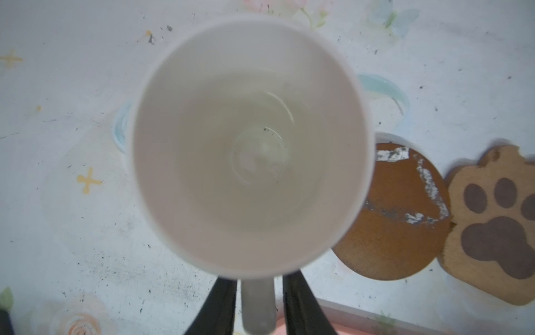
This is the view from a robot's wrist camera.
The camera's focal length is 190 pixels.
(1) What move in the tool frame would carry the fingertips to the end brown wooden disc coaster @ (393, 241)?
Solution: Right 11.1cm, down 4.0cm, forward 5.1cm.
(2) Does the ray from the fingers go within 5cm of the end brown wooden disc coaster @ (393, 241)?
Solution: No.
